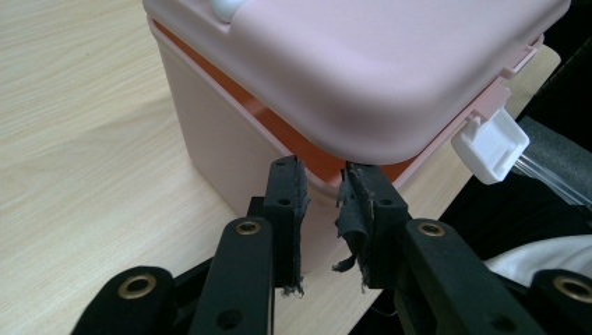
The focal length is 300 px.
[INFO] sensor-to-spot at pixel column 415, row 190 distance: 27.3 cm
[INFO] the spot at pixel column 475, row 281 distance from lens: 5.5 cm
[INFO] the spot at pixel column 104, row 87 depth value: 28.8 cm
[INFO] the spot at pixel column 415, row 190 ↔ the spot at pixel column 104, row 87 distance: 30.8 cm
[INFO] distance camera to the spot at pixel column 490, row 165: 15.7 cm
